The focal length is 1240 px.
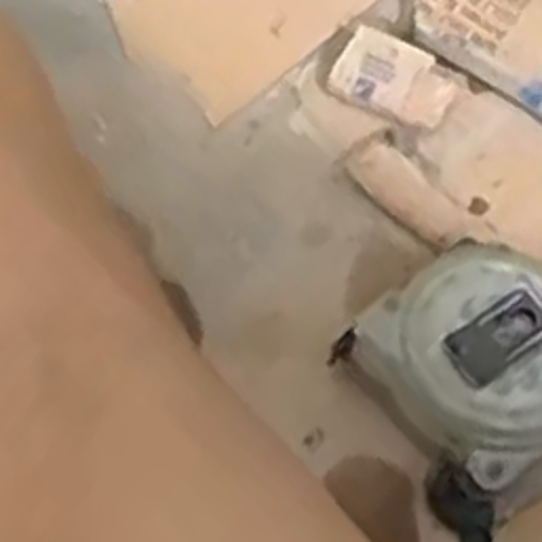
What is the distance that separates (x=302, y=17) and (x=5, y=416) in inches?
9.93

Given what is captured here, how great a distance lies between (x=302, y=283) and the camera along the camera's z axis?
411 millimetres

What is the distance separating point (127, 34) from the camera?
454 mm

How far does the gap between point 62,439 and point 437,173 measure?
22.5 centimetres

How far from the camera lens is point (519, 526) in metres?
0.387

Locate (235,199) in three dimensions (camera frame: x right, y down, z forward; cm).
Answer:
(-1.2, -2.5, 42.7)

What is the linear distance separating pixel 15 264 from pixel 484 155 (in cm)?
21.7

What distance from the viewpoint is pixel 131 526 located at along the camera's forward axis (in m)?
0.228

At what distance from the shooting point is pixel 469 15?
457 millimetres

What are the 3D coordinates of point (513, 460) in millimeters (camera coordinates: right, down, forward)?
(69, 53, 369)

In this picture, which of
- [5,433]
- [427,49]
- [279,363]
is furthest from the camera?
[427,49]

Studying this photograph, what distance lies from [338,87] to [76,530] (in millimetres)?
246

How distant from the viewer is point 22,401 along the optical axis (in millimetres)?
251

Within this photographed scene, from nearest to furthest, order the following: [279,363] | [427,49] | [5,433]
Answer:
[5,433]
[279,363]
[427,49]

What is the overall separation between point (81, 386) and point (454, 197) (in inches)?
8.34

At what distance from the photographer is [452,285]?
1.256 feet

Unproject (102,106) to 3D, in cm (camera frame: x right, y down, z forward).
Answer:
(-6.1, -5.9, 44.1)

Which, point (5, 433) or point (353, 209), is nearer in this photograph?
point (5, 433)

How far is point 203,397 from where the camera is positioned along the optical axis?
0.258m

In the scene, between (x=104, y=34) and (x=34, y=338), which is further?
(x=104, y=34)

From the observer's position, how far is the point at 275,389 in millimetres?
393

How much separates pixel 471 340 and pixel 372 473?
5.2cm
